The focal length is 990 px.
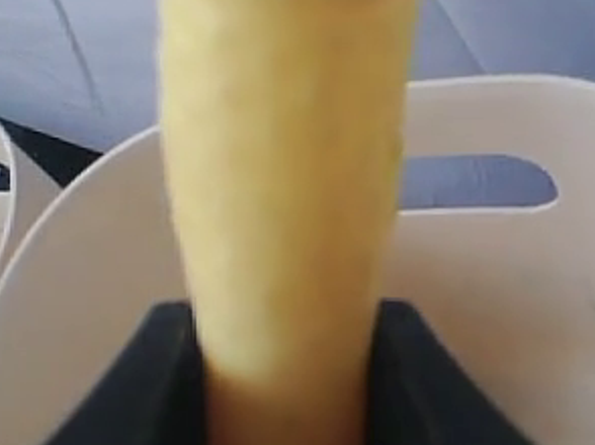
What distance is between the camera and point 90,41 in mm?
535

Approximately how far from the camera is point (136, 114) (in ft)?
1.976

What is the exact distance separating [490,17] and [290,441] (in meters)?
0.370

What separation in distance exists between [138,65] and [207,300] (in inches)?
18.36

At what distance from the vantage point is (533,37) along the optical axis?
45.0 centimetres

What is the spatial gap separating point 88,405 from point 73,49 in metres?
0.479

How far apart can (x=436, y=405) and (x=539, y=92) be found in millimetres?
136

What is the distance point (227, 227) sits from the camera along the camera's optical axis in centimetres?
9.2

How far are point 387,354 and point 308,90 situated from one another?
0.106 feet

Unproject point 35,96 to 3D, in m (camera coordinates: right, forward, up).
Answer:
(-0.162, 0.610, 0.078)

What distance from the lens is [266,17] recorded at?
0.261ft

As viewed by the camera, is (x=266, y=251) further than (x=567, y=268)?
No

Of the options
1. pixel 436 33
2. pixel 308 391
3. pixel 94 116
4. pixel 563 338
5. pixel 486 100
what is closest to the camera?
pixel 308 391

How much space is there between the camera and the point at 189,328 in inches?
4.31

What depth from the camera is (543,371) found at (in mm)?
321

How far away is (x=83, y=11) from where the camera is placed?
1.668ft

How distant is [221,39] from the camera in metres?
0.082

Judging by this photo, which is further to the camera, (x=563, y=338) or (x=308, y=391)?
(x=563, y=338)

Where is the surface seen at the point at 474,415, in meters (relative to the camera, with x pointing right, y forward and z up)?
(0.016, 0.091, -0.017)

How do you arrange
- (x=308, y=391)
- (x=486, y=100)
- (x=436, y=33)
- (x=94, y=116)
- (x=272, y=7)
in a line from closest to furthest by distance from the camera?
(x=272, y=7) → (x=308, y=391) → (x=486, y=100) → (x=436, y=33) → (x=94, y=116)

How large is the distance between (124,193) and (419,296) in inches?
4.05

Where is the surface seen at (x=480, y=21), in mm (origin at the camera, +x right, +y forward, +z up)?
(83, 448, 91)

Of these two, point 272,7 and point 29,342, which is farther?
point 29,342
